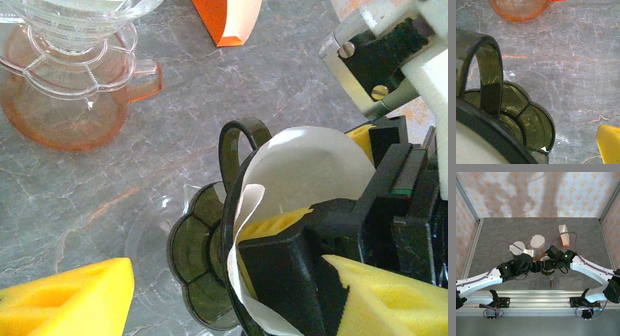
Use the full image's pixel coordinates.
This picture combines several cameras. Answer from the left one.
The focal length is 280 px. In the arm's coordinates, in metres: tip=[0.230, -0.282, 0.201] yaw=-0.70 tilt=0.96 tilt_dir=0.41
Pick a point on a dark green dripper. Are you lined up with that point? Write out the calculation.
Dark green dripper: at (199, 259)
Spot straight below the gripper: (115, 274)
Error right in the picture ≈ 0.027 m
Error up in the picture ≈ 0.007 m
Picture right, in the arm's axes = (cos(yaw), sin(yaw)) = (cos(-0.70), sin(-0.70)) = (0.765, -0.644)
Picture up, in the arm's axes = (-sin(yaw), cos(yaw)) = (0.644, 0.765)
Move = error right × picture right + error up × picture up = 0.027 × (0.765, -0.644) + 0.007 × (0.644, 0.765) = (0.025, -0.012) m
Target = tip + move = (0.230, -0.282) + (0.025, -0.012) = (0.255, -0.294) m
Length of the move = √(0.025² + (-0.012)²) = 0.028 m
Lined up (within 0.02 m)? 0.028 ≥ 0.02, so no
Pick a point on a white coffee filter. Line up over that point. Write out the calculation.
White coffee filter: at (315, 168)
Spot straight below the gripper: (115, 274)
Error right in the picture ≈ 0.057 m
Error up in the picture ≈ 0.048 m
Picture right, in the arm's axes = (cos(yaw), sin(yaw)) = (cos(-0.70), sin(-0.70)) = (0.765, -0.644)
Picture up, in the arm's axes = (-sin(yaw), cos(yaw)) = (0.644, 0.765)
Move = error right × picture right + error up × picture up = 0.057 × (0.765, -0.644) + 0.048 × (0.644, 0.765) = (0.075, 0.000) m
Target = tip + move = (0.230, -0.282) + (0.075, 0.000) = (0.305, -0.282) m
Length of the move = √(0.075² + 0.000²) = 0.075 m
Lined up to begin with (within 0.02 m)? 0.075 ≥ 0.02, so no
